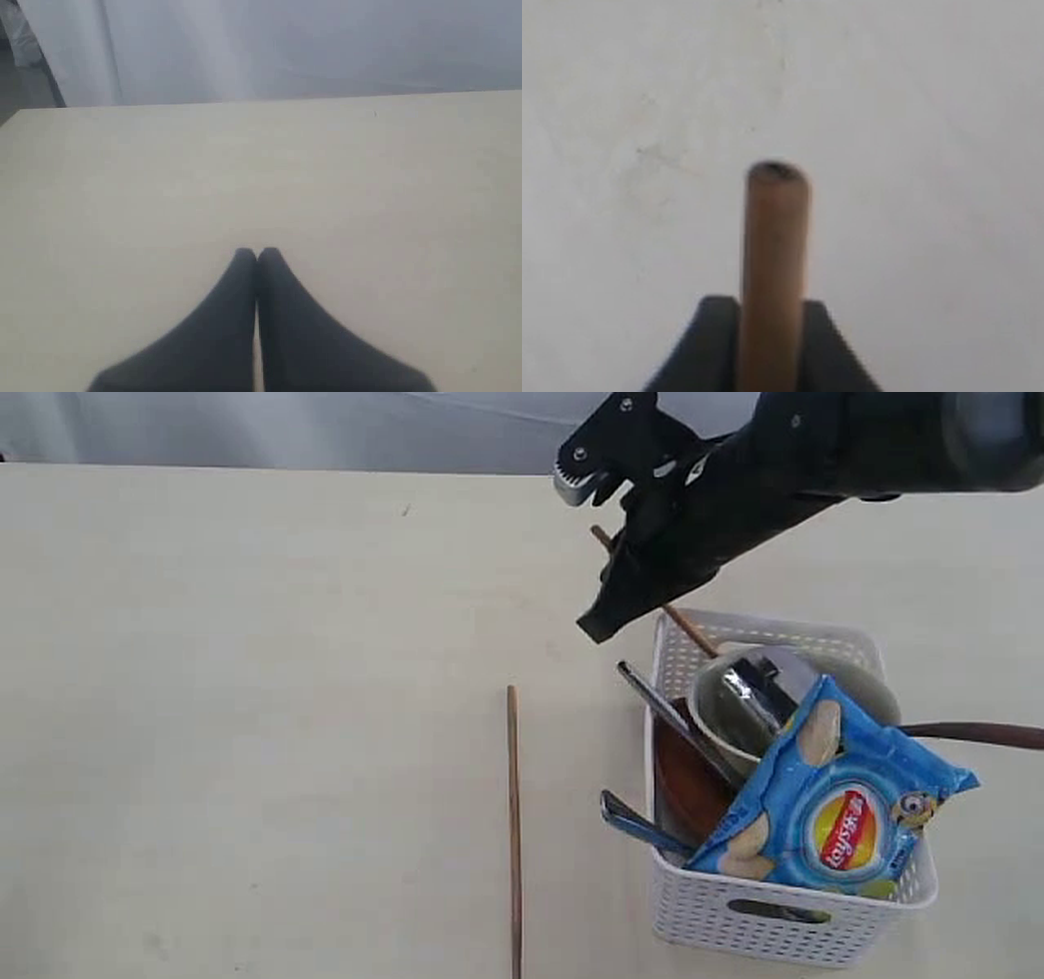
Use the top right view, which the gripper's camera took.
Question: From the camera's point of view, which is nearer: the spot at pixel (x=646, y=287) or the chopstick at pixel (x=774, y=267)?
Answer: Closer: the chopstick at pixel (x=774, y=267)

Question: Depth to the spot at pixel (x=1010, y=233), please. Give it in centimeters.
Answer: Estimated at 25.4 centimeters.

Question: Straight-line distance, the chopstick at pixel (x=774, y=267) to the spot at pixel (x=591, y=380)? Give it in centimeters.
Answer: Somewhere around 12.9 centimeters.

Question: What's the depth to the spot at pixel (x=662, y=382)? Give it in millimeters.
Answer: I'd say 95 millimeters.

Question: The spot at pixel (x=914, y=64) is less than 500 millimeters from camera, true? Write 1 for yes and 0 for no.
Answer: 1

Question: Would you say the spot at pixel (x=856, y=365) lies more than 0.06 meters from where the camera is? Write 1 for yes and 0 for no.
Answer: 1

